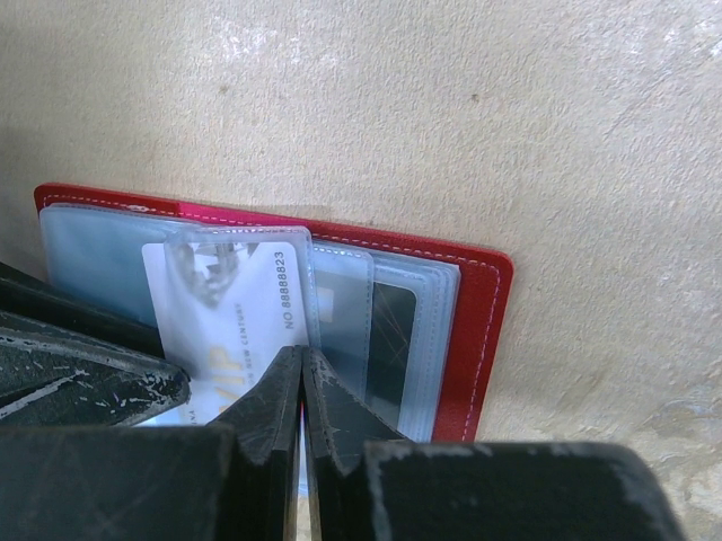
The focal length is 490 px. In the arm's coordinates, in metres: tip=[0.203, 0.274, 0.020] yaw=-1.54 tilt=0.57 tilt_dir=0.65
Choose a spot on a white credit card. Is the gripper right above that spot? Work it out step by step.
White credit card: at (225, 284)
Going straight down, the gripper lands at: (318, 342)
Error right in the picture ≈ -0.027 m
Error up in the picture ≈ 0.021 m
Picture right, in the arm's axes = (cos(yaw), sin(yaw)) = (cos(-1.54), sin(-1.54)) = (0.031, -1.000)
Picture up, in the arm's axes = (-sin(yaw), cos(yaw)) = (1.000, 0.031)
Move = error right · picture right + error up · picture up = -0.027 · (0.031, -1.000) + 0.021 · (1.000, 0.031) = (0.020, 0.028) m
Goal = tip + move = (0.203, 0.274) + (0.020, 0.028) = (0.223, 0.302) m
Length of the move = √(0.020² + 0.028²) = 0.034 m
Lined up (within 0.02 m)? 0.034 ≥ 0.02, so no
